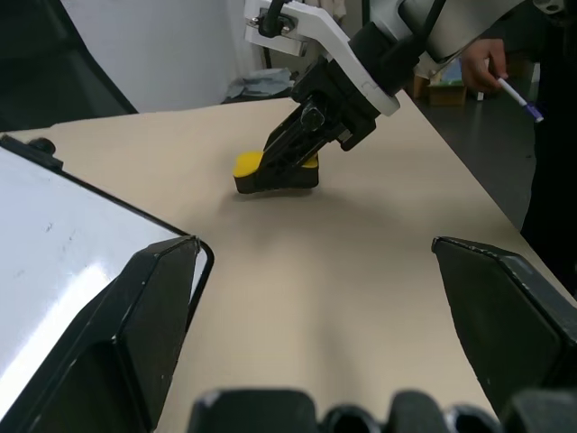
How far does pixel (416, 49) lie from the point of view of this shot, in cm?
21.6 centimetres
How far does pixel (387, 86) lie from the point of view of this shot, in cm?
23.1 centimetres
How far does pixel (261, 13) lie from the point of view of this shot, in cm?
20.9 centimetres
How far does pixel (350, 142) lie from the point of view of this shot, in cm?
27.2 centimetres
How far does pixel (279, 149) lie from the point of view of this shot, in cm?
26.9 centimetres
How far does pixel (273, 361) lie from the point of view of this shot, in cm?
19.4 centimetres
